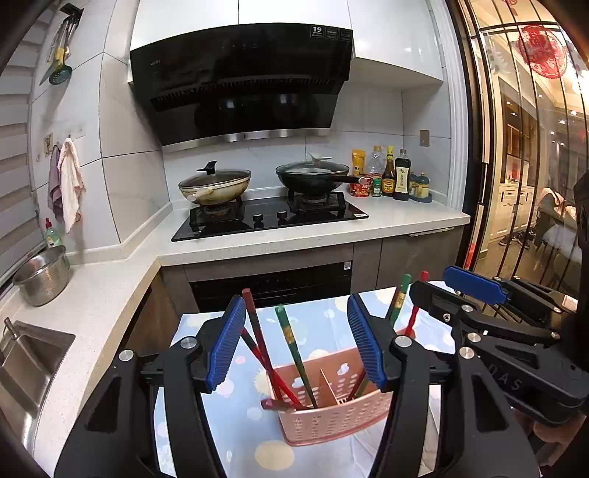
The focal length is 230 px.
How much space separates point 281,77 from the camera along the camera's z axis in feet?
2.434

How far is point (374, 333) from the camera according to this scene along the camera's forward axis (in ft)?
0.294

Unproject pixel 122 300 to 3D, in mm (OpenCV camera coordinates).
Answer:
(-429, 153, 428)

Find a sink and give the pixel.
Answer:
(26, 364)

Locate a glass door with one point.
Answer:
(523, 147)

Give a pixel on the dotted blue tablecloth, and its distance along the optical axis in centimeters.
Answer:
[239, 423], 25.1 centimeters

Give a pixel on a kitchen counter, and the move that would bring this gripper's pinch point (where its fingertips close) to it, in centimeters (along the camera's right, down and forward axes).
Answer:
(110, 294), offset (-49.3, 11.5, 31.5)

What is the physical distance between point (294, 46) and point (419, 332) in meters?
0.996

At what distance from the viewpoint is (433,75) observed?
0.735m

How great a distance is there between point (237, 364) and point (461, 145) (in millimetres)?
1205

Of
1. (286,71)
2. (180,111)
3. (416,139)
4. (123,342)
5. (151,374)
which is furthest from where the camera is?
(416,139)

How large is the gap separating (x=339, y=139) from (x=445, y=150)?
1.964ft

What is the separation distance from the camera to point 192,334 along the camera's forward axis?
1.380 ft

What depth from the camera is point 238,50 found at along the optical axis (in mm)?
607

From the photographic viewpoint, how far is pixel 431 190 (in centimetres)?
109.2

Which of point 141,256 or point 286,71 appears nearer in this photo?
point 141,256

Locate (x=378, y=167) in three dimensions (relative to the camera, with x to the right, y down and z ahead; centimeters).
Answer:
(47.9, -41.4, 120.0)

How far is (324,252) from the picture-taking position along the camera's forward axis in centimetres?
77.3

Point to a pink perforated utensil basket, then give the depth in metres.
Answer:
(342, 408), 0.173 metres

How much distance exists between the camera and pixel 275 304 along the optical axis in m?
0.830

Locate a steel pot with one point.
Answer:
[42,276]

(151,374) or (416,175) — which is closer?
(151,374)

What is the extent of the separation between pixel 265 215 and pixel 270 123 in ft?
1.582
